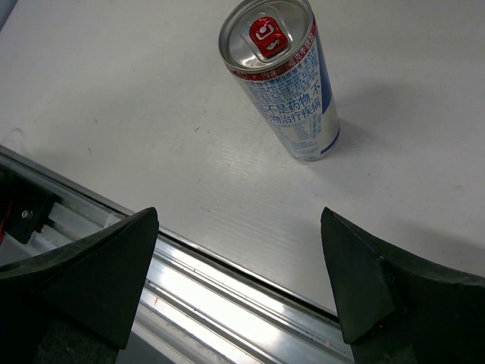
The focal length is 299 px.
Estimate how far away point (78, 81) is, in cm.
43.2
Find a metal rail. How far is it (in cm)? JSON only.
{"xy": [227, 303], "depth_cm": 25.5}
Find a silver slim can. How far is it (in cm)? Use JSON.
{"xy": [284, 83], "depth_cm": 15.8}
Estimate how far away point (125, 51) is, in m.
0.409
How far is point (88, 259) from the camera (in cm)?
8.7
